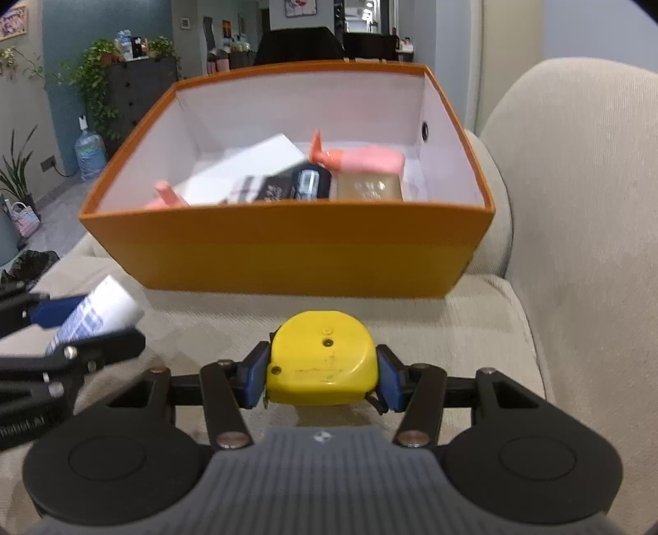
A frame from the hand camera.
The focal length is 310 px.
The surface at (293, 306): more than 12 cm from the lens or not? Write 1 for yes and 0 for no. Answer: 1
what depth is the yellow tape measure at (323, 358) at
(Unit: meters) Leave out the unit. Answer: 0.124
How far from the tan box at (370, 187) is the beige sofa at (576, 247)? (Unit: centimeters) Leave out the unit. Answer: 19.1
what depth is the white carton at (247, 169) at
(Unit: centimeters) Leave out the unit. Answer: 30.7
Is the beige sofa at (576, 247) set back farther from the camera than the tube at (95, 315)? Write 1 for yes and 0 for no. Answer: 1
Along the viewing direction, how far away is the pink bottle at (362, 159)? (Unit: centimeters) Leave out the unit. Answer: 28.5
